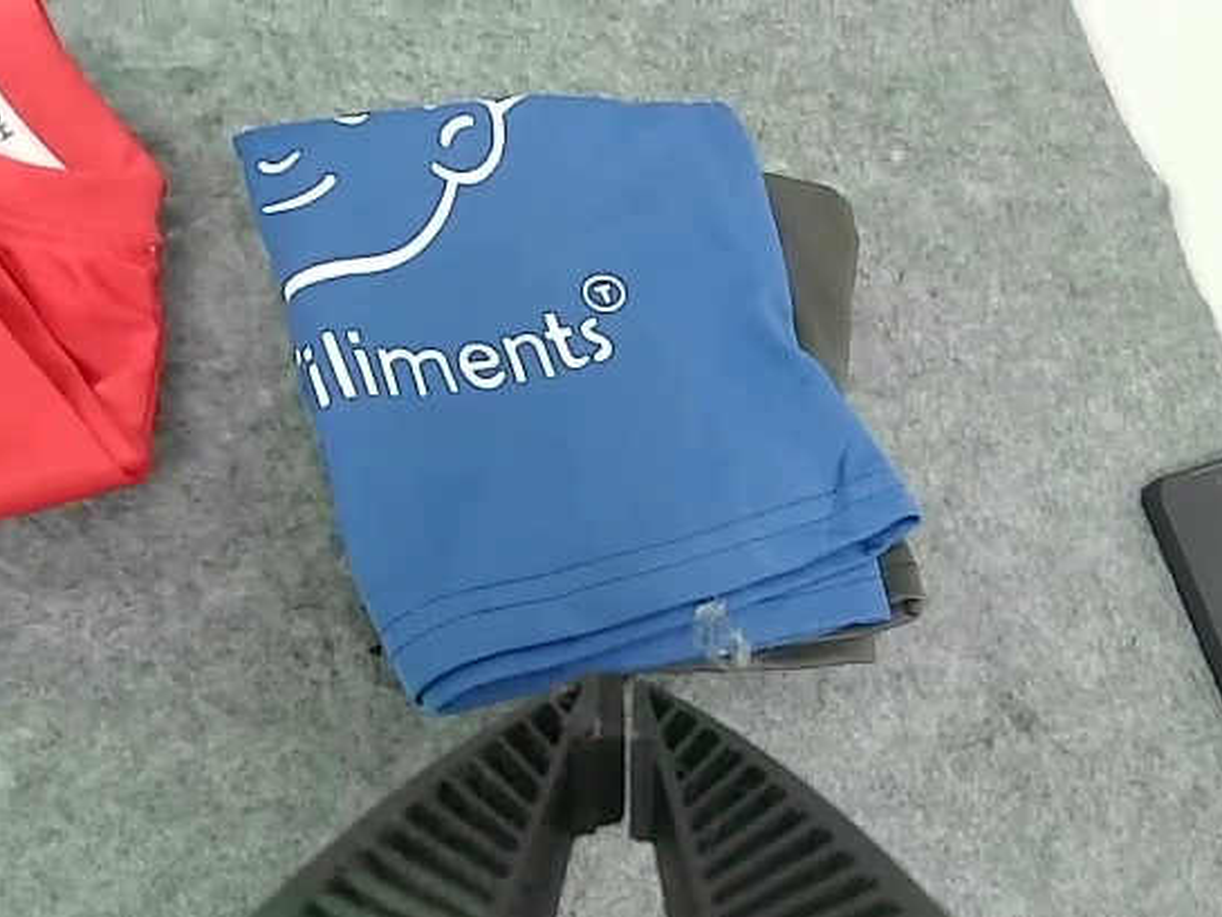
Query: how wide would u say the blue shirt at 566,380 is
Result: 13.9 cm
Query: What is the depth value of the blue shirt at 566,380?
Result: 27.6 cm
